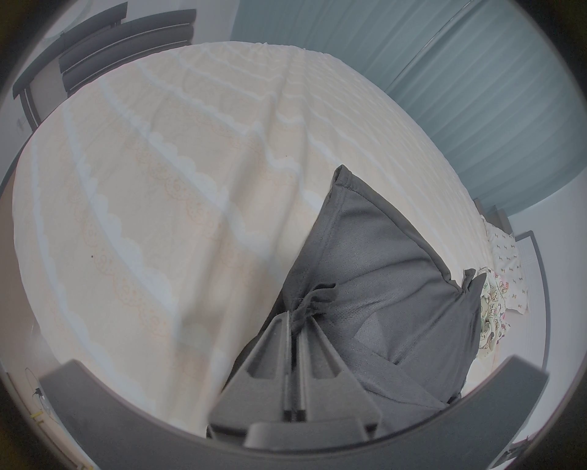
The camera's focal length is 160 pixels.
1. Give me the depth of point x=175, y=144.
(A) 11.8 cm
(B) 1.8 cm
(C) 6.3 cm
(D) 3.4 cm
A
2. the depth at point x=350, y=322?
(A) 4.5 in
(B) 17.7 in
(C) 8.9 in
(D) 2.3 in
A
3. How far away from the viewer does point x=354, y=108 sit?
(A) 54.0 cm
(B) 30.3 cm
B
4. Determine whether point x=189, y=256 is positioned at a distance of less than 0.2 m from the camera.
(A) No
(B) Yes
B
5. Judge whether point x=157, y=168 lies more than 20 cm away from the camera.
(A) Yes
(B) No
B
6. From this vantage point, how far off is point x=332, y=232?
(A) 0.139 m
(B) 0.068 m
A
